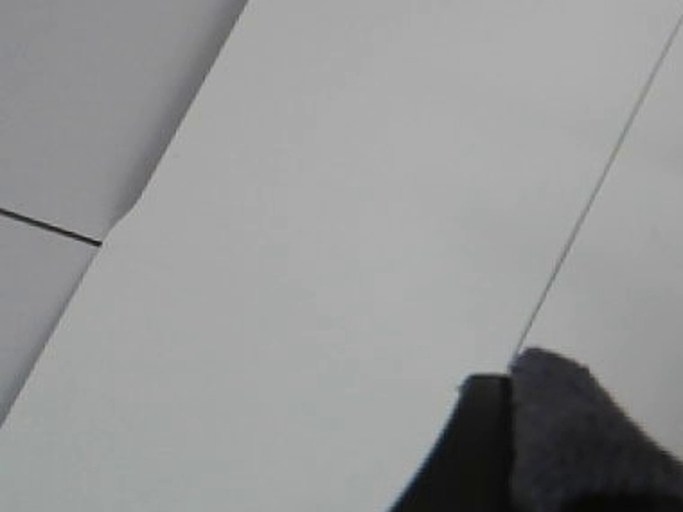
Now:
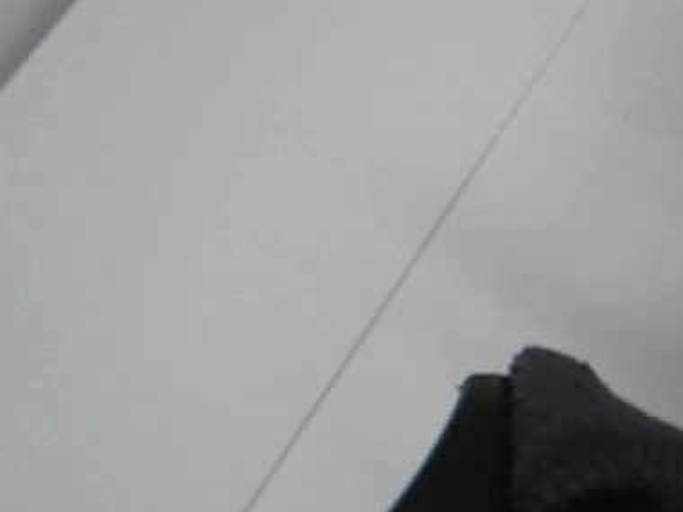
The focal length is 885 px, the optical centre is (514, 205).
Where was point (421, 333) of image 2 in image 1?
[631, 232]
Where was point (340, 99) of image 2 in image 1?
[512, 23]
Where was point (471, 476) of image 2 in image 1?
on the gripper
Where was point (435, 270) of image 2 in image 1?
[635, 170]
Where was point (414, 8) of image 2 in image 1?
out of view
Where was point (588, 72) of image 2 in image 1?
out of view
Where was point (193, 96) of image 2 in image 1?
[374, 48]
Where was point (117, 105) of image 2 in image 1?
[308, 70]
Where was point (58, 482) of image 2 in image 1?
[321, 411]
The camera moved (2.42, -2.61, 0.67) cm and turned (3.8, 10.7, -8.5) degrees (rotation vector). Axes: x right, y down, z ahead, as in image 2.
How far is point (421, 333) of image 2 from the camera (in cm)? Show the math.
In image 1: (631, 232)
Lens distortion: small
Without the rotation = (631, 232) rotated by (-3.8, -10.7, 8.5) degrees = (456, 295)
Shift in y = 295 − 333 = -38 px
Pixels from centre = 295 − 205 = 90 px
Depth = (focal length × move down − pixels from centre × move ahead) / shift = (885 × (-2.61) − 90 × 0.67) / (-38) = (-2309.85 − 60.3) / (-38) = -2370.15 / (-38) = 62.4 cm
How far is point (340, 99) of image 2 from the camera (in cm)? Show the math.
In image 1: (512, 23)
Lens distortion: small
Without the rotation = (512, 23) rotated by (-3.8, -10.7, 8.5) degrees = (369, 71)
Shift in x = 369 − 340 = 29 px
Pixels from centre = 369 − 514 = -145 px
Depth = (focal length × move right − pixels from centre × move ahead) / shift = (885 × 2.42 − (-145) × 0.67) / 29 = (2141.7 − (-97.15)) / 29 = 2238.85 / 29 = 77.2 cm
